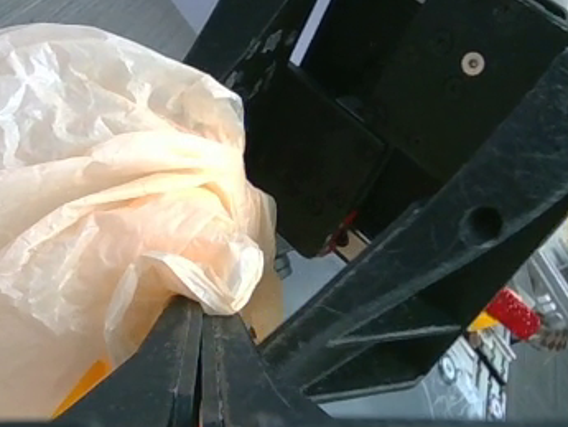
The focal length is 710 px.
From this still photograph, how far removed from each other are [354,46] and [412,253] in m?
0.072

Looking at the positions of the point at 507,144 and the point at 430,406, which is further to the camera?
the point at 430,406

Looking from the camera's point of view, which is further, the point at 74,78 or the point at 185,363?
the point at 74,78

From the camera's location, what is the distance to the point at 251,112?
0.213m

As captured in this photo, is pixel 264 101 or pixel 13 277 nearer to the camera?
pixel 13 277

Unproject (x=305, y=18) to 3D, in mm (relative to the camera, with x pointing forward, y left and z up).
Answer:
(198, -5, 53)

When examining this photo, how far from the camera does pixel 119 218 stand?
0.453 feet

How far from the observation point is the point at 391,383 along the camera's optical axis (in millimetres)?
201

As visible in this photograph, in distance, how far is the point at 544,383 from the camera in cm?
360.3

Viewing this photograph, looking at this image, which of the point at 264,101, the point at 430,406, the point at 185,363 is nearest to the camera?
the point at 185,363

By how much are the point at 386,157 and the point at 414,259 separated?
49 millimetres

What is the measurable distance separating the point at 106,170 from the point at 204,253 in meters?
0.027

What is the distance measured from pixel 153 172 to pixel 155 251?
0.020 metres

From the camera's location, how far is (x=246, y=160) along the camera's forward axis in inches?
8.98

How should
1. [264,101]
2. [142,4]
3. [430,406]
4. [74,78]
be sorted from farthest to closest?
1. [430,406]
2. [142,4]
3. [264,101]
4. [74,78]

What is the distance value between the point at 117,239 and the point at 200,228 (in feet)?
0.054

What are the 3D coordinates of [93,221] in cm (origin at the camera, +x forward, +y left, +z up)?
(13.7, 3.8, -0.2)

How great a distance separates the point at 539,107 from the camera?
162mm

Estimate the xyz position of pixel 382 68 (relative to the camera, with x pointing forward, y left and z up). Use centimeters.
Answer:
(20.4, -2.7, 4.0)

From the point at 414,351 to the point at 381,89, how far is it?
0.074 m

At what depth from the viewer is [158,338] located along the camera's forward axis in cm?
11.5

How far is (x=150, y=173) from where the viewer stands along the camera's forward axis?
0.146 metres

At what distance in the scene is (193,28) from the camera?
748 mm
